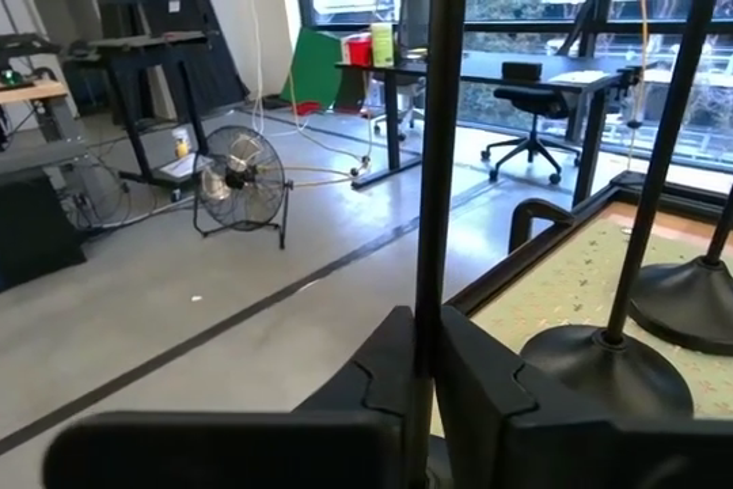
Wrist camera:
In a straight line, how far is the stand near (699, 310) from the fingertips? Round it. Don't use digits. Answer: Eighteen centimetres
